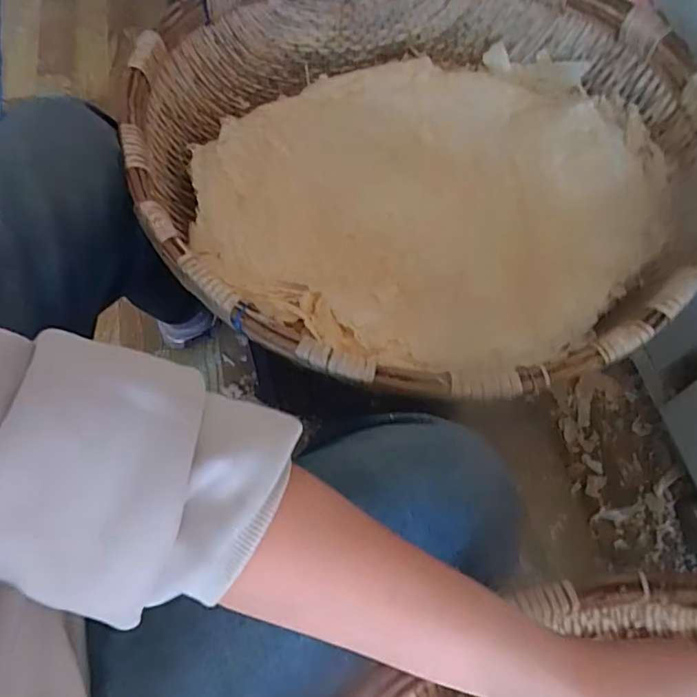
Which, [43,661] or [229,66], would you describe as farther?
[229,66]

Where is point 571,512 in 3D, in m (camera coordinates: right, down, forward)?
(0.350, 0.257, 0.834)

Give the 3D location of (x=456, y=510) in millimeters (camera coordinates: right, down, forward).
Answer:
(76, 113, 373)

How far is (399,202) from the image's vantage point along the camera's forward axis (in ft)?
2.225

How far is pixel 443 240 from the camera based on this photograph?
682 millimetres

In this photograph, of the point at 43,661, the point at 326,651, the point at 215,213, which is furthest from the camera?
the point at 215,213

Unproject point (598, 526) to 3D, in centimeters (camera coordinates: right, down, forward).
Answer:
(38.8, 27.6, 82.4)

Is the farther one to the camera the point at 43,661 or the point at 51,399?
the point at 43,661

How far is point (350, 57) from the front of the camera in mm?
870

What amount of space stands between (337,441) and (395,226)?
12.79 inches

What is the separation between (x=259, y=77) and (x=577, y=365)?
661 millimetres

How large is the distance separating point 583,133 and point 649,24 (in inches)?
6.14

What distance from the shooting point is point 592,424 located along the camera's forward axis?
90.8cm

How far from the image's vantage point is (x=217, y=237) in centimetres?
63.1

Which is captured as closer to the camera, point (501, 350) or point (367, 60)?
point (501, 350)

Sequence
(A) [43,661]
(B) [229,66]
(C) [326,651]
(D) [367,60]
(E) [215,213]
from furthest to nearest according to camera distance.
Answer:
(D) [367,60] > (B) [229,66] > (E) [215,213] > (C) [326,651] > (A) [43,661]

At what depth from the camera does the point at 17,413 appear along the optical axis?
0.633 ft

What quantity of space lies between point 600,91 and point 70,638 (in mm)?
877

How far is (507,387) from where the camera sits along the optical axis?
0.472 metres

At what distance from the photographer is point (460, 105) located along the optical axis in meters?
0.764

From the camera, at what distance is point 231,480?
23.4 centimetres

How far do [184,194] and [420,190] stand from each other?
1.014 feet

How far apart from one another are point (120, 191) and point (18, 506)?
41.9 cm
